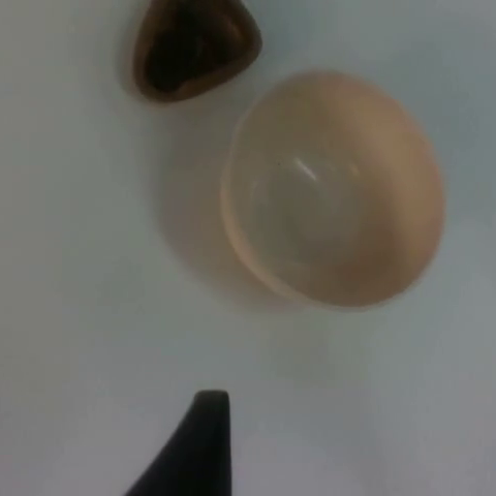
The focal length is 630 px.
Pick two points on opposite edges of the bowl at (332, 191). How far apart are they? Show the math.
Physical size ≈ 13.7 cm
Edge pixels: (313, 301), (356, 77)
Size in pixels = √((356 - 313)² + (301 - 77)²) = 228 px
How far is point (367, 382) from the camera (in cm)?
42.5
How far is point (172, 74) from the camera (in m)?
0.391
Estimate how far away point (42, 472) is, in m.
0.343
